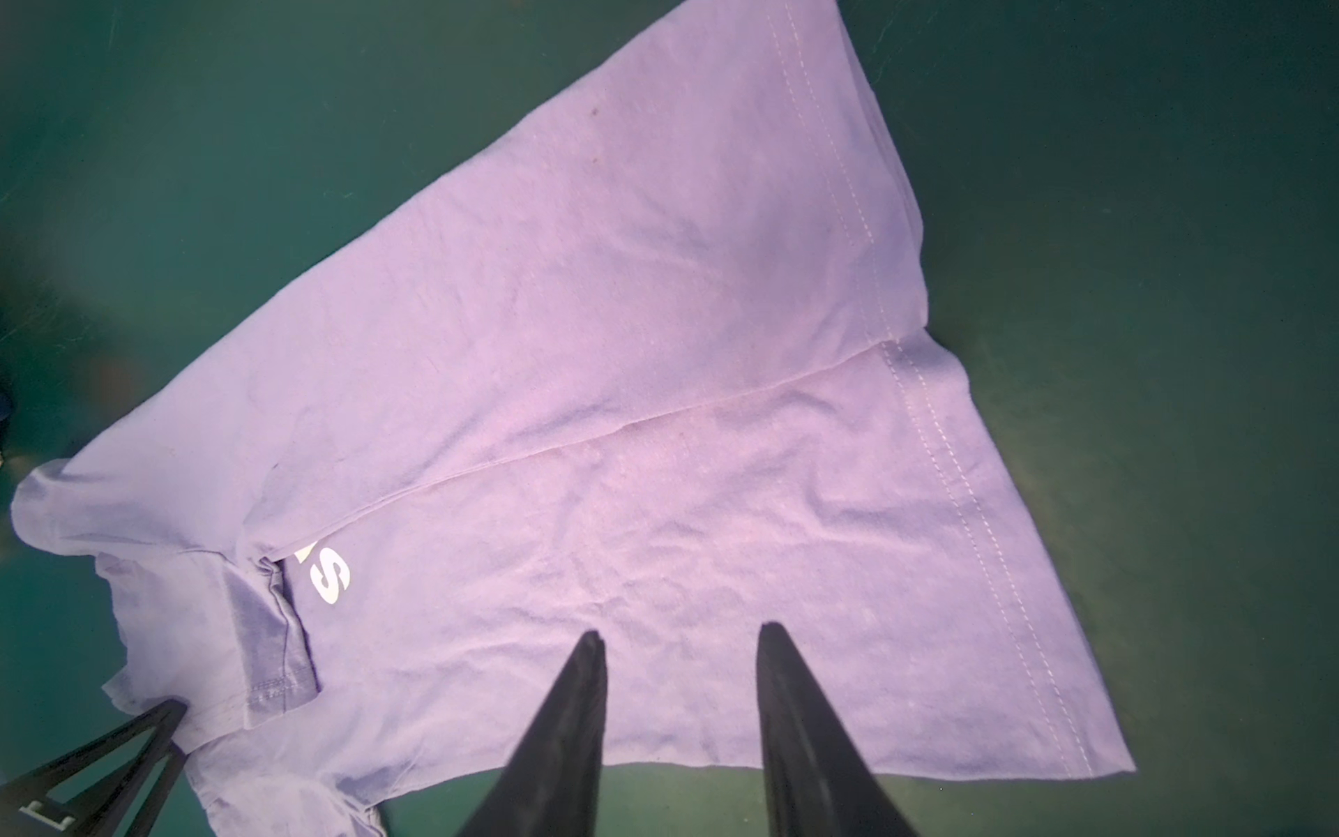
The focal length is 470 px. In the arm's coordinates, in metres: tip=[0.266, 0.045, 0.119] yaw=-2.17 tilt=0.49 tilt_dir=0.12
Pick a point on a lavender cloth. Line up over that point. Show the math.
Lavender cloth: pixel (607, 402)
Spot straight below the gripper: (751, 490)
Gap right in the picture ≈ -0.064 m
Gap up in the picture ≈ 0.032 m
Picture right, in the arm's axes = (cos(yaw), sin(yaw)) = (cos(-2.17), sin(-2.17)) = (-0.564, -0.826)
Picture up, in the arm's axes = (-sin(yaw), cos(yaw)) = (0.826, -0.564)
Move = gap right * picture right + gap up * picture up = -0.064 * (-0.564, -0.826) + 0.032 * (0.826, -0.564) = (0.063, 0.035) m
Target = tip + move = (0.266, 0.045) + (0.063, 0.035) = (0.329, 0.080) m
Distance to move = sqrt(0.063^2 + 0.035^2) = 0.072 m
Lined up already (within 0.02 m)? 0.072 >= 0.02, so no
